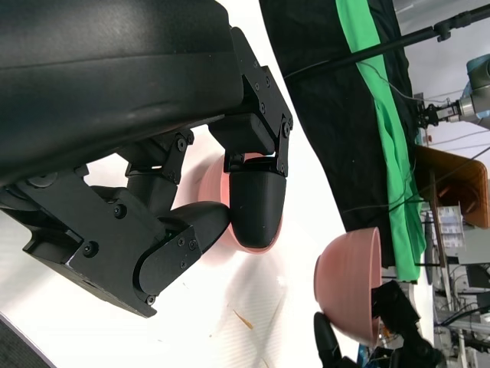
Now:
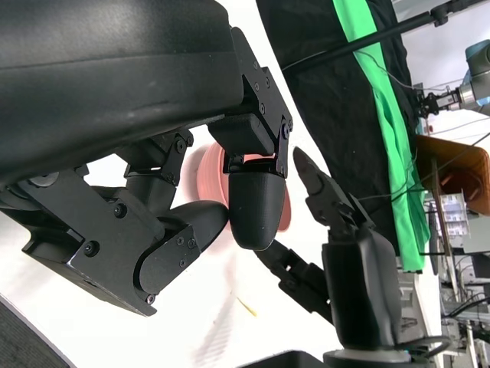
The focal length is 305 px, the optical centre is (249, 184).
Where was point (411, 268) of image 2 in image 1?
[406, 278]
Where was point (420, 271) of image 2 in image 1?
[415, 282]
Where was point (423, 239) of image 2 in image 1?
[418, 250]
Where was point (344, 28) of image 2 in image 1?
[348, 39]
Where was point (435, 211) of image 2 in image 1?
[431, 222]
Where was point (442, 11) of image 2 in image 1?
[445, 27]
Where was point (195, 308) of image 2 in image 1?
[192, 321]
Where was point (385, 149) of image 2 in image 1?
[384, 159]
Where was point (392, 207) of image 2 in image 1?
[389, 217]
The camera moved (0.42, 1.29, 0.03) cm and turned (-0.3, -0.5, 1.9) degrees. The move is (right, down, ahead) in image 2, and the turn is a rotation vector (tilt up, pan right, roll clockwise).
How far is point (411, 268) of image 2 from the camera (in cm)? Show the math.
Same point in image 1: (406, 278)
Lens distortion: small
Without the rotation = (406, 278) rotated by (0.3, 0.5, -1.9) degrees = (412, 271)
Shift in y = 271 - 268 = 3 px, too small to triangulate
Depth by eye ~ 103.1 cm
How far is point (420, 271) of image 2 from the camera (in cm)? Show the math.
Same point in image 1: (415, 282)
Lens distortion: small
Without the rotation = (415, 282) rotated by (0.3, 0.5, -1.9) degrees = (421, 275)
Shift in y = 275 - 271 = 4 px, too small to triangulate
Depth by eye ~ 107.4 cm
